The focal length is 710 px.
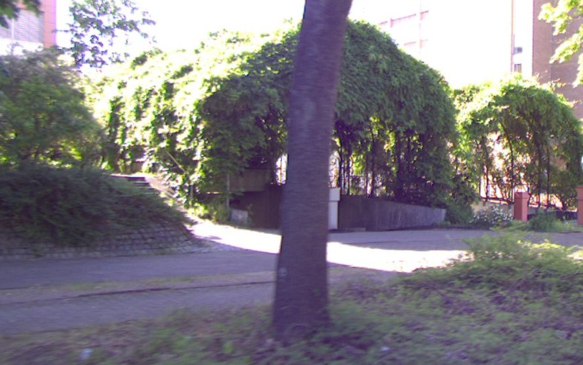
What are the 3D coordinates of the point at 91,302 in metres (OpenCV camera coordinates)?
(-2.03, 1.19, 7.61)

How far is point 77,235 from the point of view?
466 inches

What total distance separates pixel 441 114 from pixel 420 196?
335 cm

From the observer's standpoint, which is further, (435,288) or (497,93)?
(497,93)

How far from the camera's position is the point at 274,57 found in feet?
63.4

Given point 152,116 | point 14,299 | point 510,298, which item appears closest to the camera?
point 510,298

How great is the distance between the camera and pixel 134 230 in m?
12.5

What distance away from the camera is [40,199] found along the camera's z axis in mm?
12006

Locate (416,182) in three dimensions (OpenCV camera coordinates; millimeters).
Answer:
(4257, -12, 23815)

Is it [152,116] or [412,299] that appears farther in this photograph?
[152,116]

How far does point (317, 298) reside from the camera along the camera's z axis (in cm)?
647

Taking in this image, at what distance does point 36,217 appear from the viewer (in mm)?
11727

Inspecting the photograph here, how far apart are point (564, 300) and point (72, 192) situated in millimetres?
8393

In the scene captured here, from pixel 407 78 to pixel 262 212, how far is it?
1282 cm

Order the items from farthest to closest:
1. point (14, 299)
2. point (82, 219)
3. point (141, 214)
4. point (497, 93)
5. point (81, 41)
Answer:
point (81, 41), point (497, 93), point (141, 214), point (82, 219), point (14, 299)

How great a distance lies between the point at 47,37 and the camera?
47398mm

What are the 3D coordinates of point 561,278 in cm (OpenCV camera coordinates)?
(265, 91, 676)

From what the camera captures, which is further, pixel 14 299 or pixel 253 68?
pixel 253 68

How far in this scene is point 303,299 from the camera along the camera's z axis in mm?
6548

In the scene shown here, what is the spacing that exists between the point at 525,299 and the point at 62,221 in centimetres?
807

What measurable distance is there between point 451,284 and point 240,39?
15.0 metres

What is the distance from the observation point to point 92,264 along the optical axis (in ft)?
34.4

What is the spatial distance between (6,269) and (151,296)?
2.92 metres
